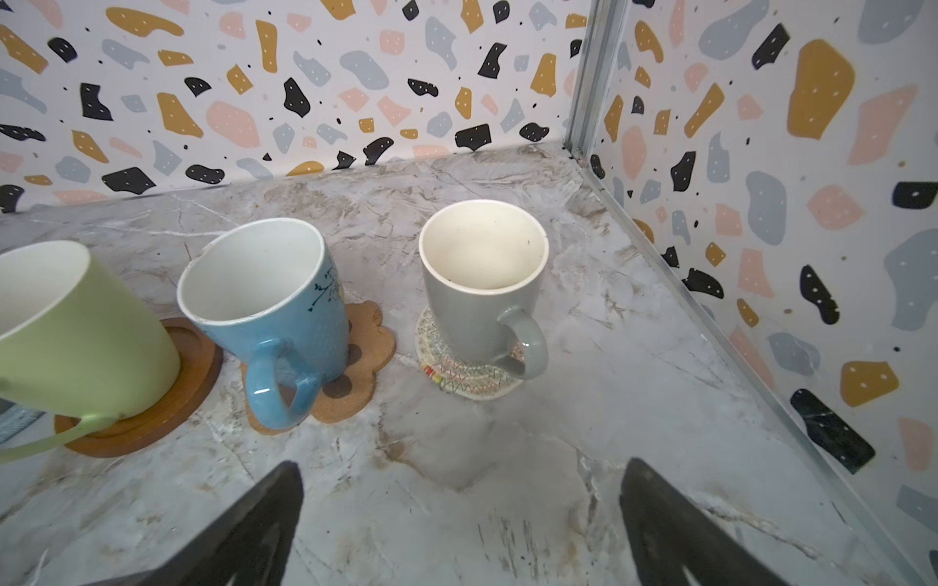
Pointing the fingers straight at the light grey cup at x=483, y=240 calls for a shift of 0.019 m right and 0.007 m up.
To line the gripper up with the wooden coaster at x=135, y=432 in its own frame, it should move 0.230 m left and 0.102 m down.
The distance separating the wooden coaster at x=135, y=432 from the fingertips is 0.274 m.
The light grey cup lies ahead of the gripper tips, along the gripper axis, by 0.174 m.
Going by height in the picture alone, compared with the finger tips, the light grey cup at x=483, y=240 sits higher.
